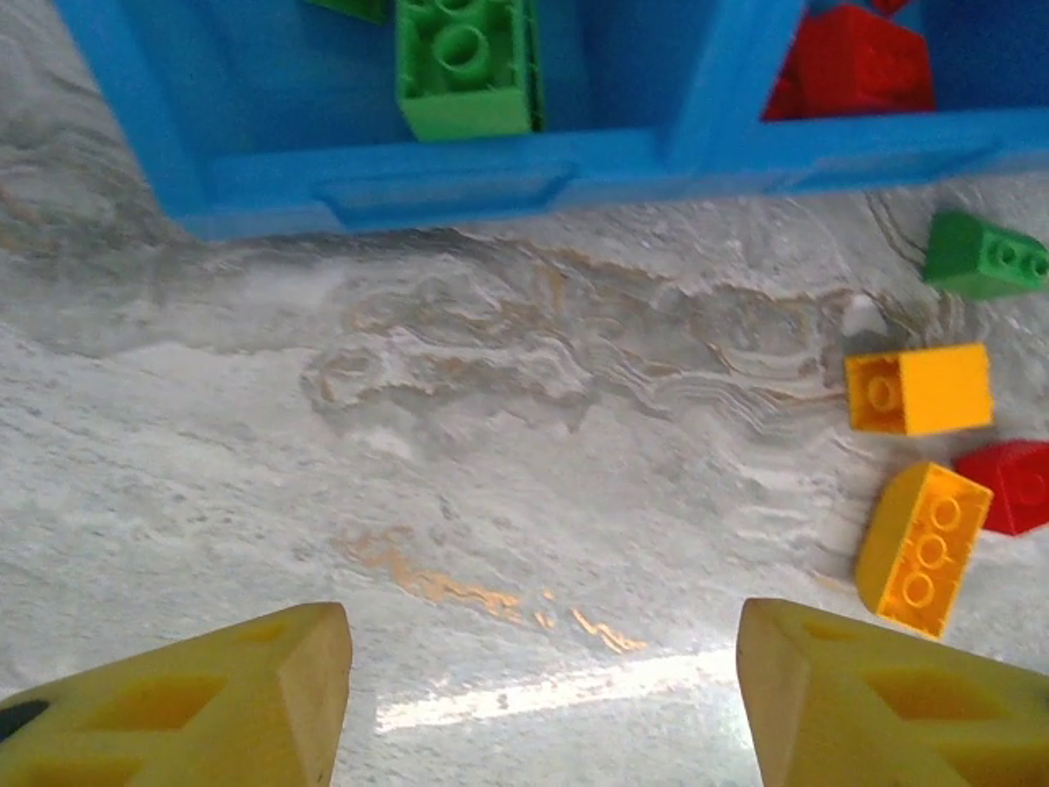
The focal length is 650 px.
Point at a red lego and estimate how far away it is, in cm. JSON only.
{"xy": [1010, 468], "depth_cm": 25.9}
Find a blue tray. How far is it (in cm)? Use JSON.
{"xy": [256, 110], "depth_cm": 22.0}
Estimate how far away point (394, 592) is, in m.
0.232
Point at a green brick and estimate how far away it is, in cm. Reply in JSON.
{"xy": [980, 261], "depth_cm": 24.8}
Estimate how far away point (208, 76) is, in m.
0.184
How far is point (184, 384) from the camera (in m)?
0.218
